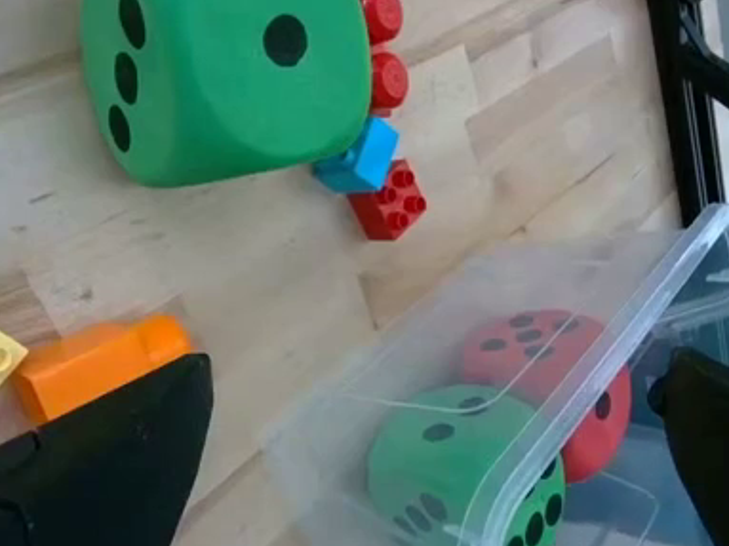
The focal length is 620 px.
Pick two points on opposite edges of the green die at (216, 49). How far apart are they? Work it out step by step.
Actual size ≈ 10.1 cm
Edge pixels: (87, 74), (361, 21)
Size in pixels = √((361 - 87)² + (74 - 21)²) = 279 px
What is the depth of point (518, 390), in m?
0.239
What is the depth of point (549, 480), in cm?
32.7
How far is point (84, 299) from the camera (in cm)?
23.7
